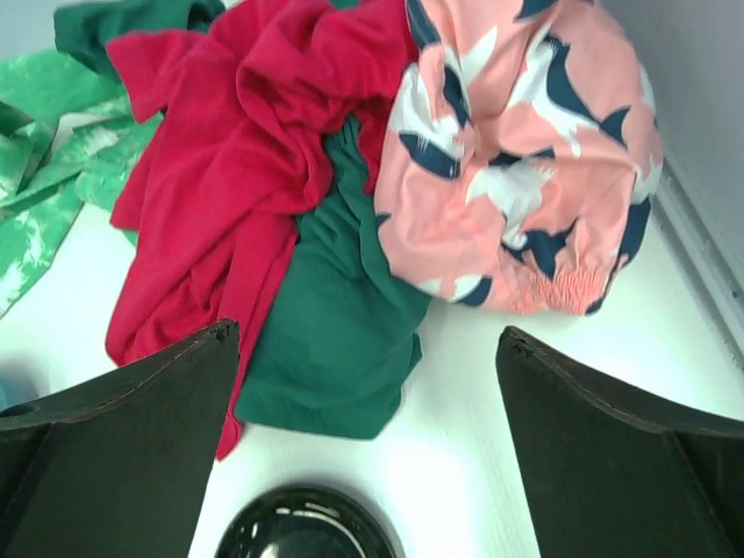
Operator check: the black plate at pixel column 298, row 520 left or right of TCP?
left
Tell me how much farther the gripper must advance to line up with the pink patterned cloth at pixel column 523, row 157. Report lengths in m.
0.184 meters
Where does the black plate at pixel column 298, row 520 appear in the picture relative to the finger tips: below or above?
below
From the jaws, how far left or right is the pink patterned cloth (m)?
0.106 meters right
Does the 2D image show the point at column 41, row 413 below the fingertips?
yes
